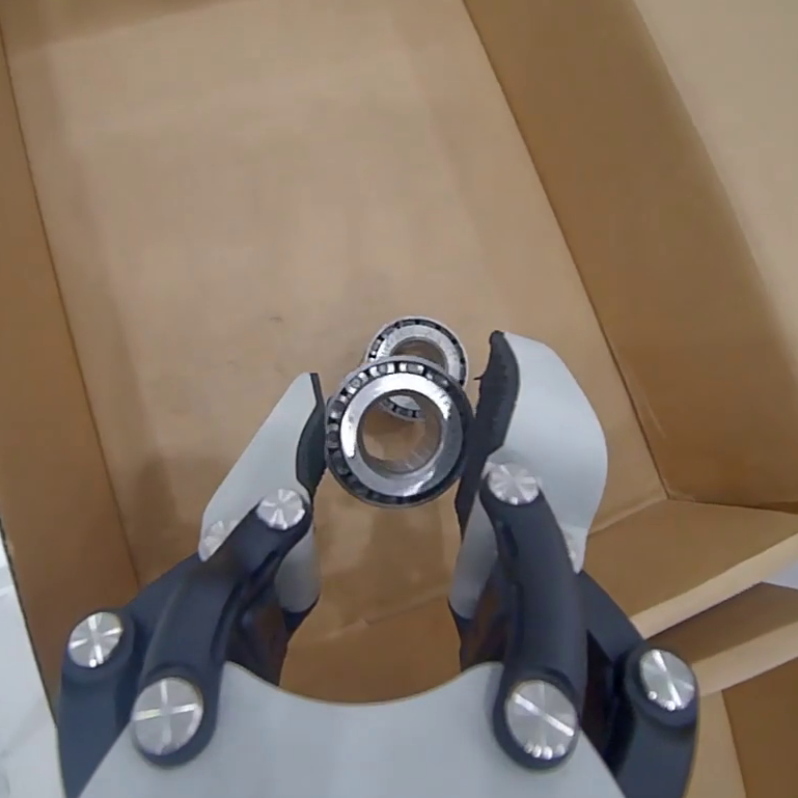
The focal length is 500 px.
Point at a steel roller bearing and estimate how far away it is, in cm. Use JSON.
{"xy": [422, 474], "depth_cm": 12.4}
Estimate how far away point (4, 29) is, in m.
0.198
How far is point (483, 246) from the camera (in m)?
0.199
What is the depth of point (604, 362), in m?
0.195
